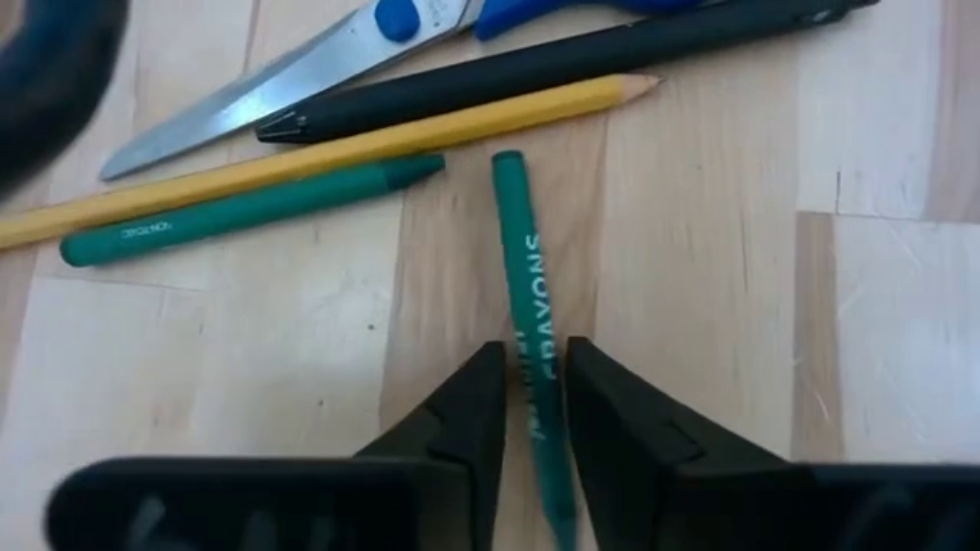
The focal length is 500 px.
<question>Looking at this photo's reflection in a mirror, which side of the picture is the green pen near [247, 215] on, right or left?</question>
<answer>right</answer>
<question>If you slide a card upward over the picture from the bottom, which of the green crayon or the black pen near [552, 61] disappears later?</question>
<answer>the black pen</answer>
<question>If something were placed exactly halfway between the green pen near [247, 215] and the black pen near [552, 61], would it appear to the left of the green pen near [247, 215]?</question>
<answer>no</answer>
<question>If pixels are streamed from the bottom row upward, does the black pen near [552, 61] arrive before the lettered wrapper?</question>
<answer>no</answer>
